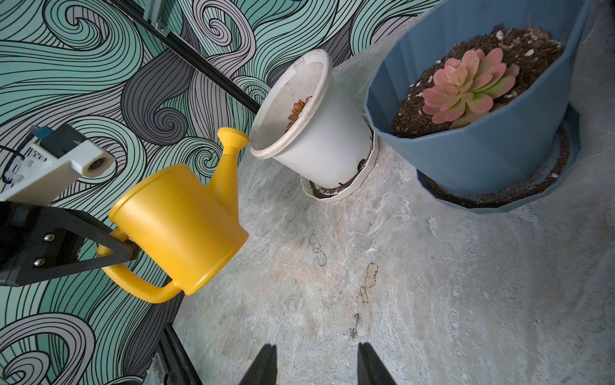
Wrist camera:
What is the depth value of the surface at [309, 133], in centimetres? 25.9 centimetres.
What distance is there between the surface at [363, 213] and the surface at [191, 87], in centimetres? 68.5 centimetres.
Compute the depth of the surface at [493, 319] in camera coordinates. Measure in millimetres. 183 millimetres.
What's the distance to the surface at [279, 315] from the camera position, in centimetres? 35.1 centimetres.
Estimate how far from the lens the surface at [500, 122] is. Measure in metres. 0.126 metres.
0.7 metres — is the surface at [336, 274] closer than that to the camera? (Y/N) Y.
